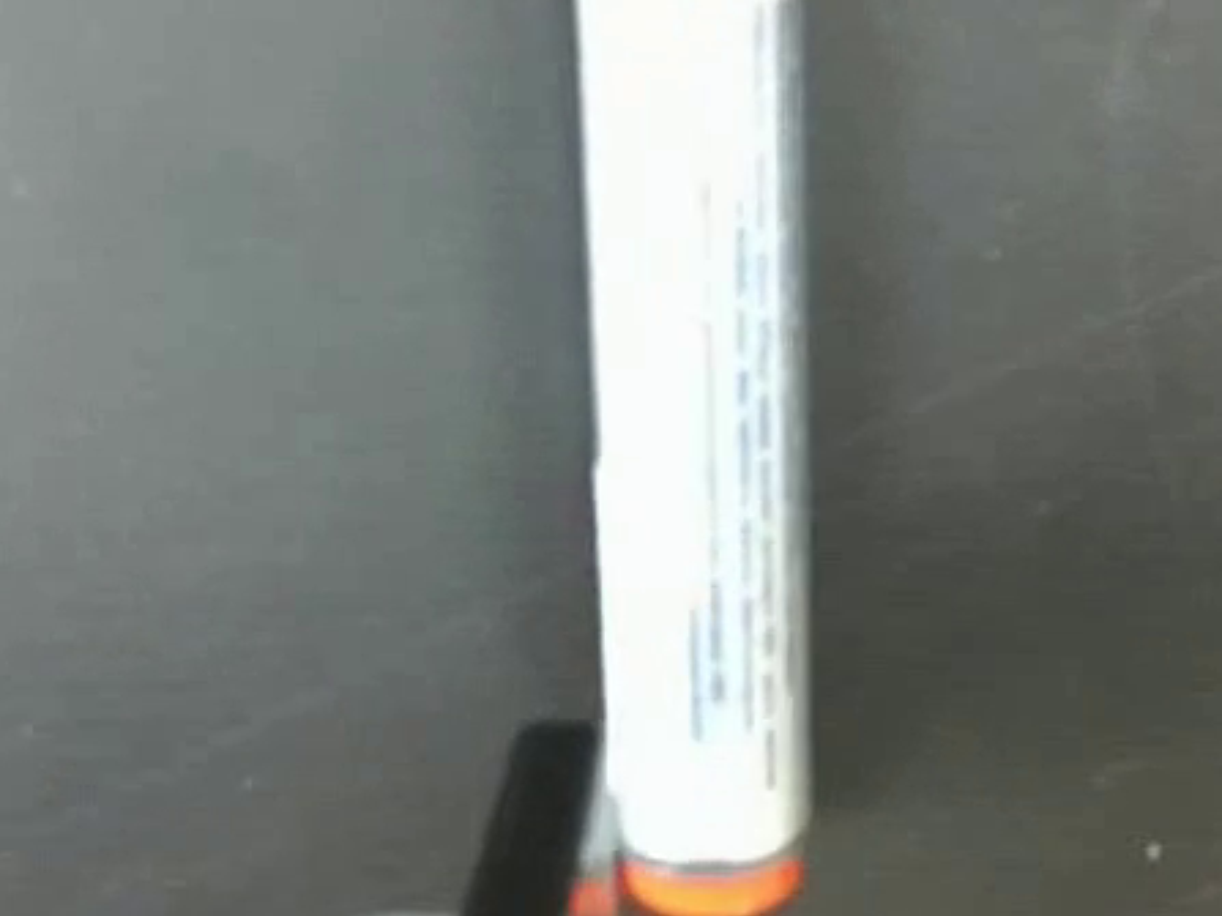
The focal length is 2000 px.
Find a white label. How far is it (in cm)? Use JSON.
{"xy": [665, 406], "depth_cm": 16.7}
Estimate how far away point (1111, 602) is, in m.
0.20
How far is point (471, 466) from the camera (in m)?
0.18
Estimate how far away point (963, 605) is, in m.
0.20
